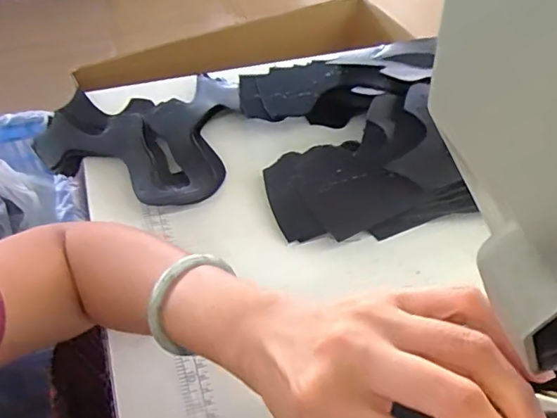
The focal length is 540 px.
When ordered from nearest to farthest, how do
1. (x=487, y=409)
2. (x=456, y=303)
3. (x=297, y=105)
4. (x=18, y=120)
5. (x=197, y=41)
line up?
(x=487, y=409)
(x=456, y=303)
(x=297, y=105)
(x=18, y=120)
(x=197, y=41)

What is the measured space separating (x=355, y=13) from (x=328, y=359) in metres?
1.080

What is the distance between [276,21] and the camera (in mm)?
1120

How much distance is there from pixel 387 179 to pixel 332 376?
33.7cm

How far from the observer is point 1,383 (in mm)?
659

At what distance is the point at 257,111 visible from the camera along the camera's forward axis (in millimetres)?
593

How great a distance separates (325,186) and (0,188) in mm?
511

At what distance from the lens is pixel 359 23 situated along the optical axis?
1157 millimetres

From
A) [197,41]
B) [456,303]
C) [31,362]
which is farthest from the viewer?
[197,41]

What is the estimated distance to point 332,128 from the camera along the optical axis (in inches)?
24.73

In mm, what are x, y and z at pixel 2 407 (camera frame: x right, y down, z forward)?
(-351, 252, 691)

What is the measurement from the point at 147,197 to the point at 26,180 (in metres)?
0.366

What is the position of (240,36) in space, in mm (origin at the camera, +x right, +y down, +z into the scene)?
(-78, -350, 1102)

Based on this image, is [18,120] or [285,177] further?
[18,120]

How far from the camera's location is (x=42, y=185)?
79.2 cm

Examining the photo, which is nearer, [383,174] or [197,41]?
[383,174]

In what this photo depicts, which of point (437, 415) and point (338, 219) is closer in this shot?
point (437, 415)

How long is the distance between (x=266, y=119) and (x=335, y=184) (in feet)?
0.401

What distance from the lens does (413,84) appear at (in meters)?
0.532

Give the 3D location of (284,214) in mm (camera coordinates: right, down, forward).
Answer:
(6, 6, 510)

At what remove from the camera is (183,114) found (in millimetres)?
587

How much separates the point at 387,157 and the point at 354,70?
0.439 ft

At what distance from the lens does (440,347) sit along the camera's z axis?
191 millimetres
